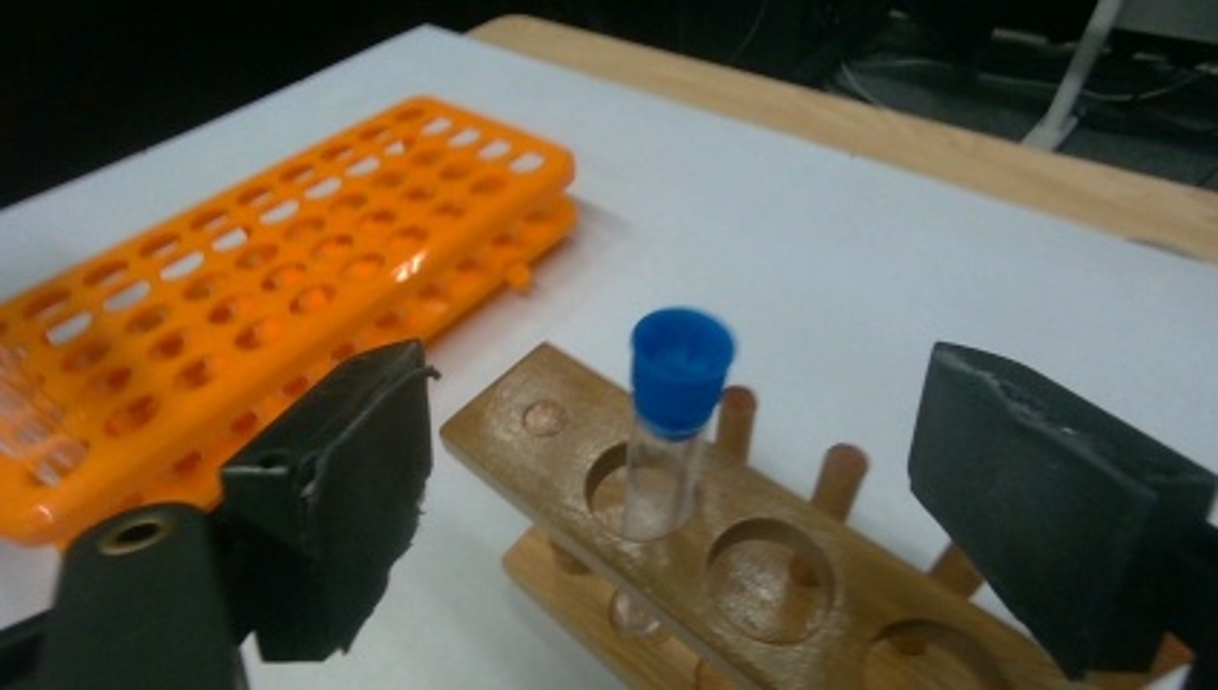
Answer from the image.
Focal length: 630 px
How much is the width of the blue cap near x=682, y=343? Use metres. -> 0.014 m.
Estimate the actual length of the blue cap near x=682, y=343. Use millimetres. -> 21 mm.
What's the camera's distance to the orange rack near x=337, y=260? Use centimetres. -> 24.8 cm.
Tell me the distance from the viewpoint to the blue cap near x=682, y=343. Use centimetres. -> 10.1 cm.
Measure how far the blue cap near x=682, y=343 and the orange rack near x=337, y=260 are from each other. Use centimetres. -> 19.3 cm.
